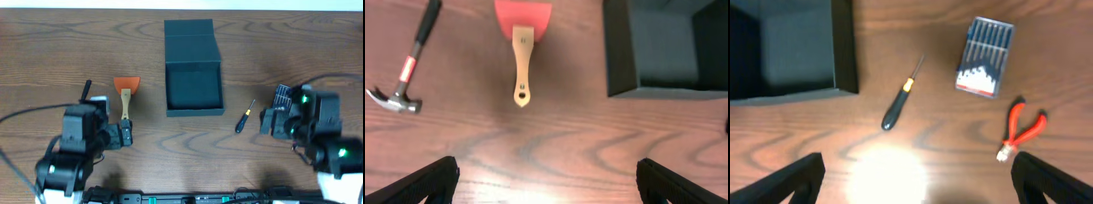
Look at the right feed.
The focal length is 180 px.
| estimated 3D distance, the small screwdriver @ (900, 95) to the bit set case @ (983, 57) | 161 millimeters |
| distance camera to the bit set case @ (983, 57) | 322 millimeters |
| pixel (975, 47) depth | 326 millimeters |
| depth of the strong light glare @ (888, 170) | 322 millimeters |
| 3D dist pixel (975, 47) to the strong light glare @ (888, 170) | 264 millimeters |
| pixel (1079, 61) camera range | 309 millimeters |
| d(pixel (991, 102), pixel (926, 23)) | 184 millimeters |
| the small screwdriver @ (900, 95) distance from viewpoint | 318 millimeters |
